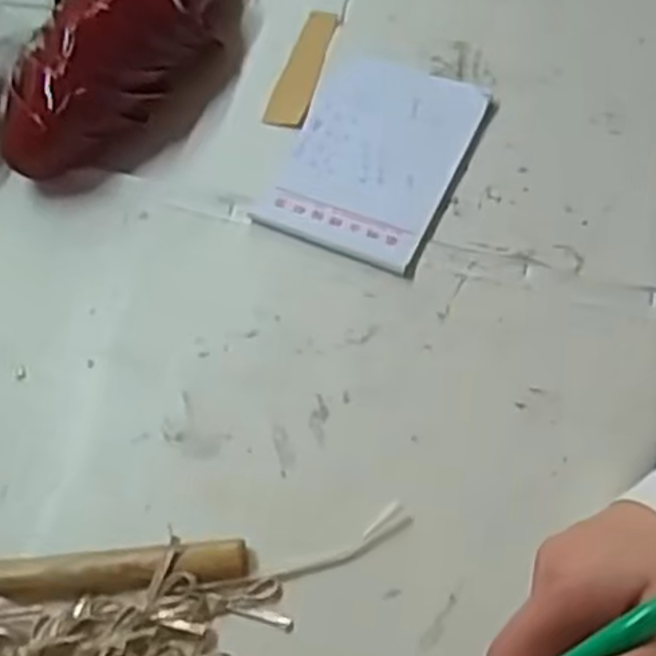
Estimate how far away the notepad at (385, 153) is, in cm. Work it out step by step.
Opposite edges: (417, 68), (325, 248)
True span ≈ 17.9 cm
Apparent span = √((417 - 325)² + (248 - 68)²) = 202 px
Focal length ≈ 900 px
Depth = focal length · true span / apparent span = 900 · 17.9 / 202 = 79.8 cm
